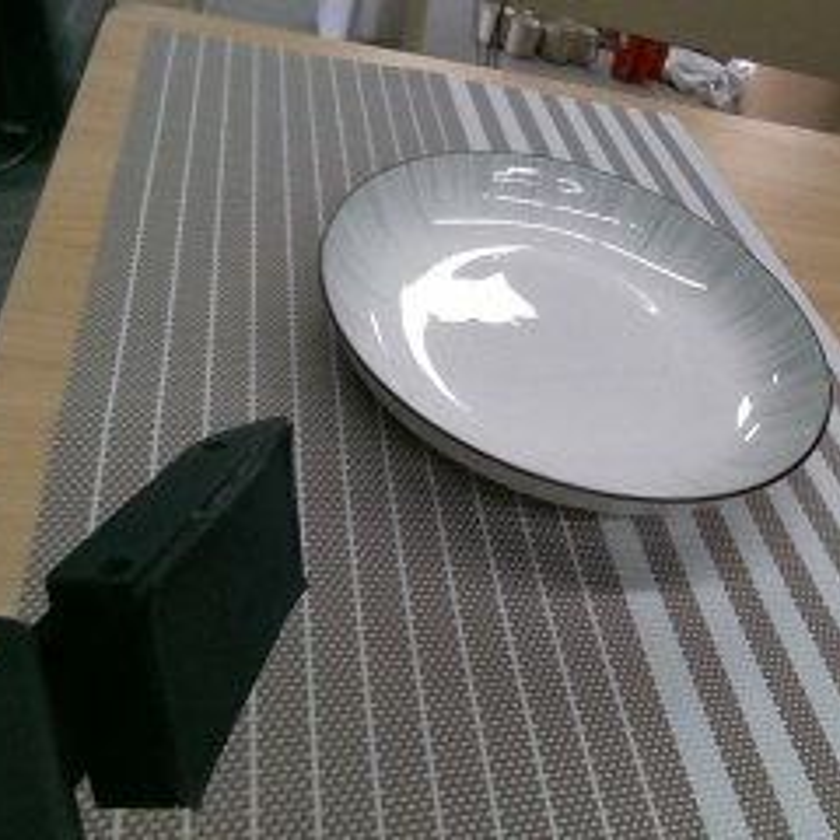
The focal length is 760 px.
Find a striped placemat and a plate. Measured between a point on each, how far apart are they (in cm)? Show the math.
Striped placemat: pixel (558, 673), depth ≈ 19.6 cm
Plate: pixel (572, 337), depth ≈ 29.3 cm
Gap in the image plane ≈ 9.8 cm
Depth gap = 29.3 - 19.6 = 9.7 cm
Straight-line distance = √(gap in the image plane² + depth gap²) = √(9.8² + 9.7²) = 13.8 cm
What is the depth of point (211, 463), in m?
0.082
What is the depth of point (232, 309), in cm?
25.2
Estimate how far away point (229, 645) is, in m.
0.078
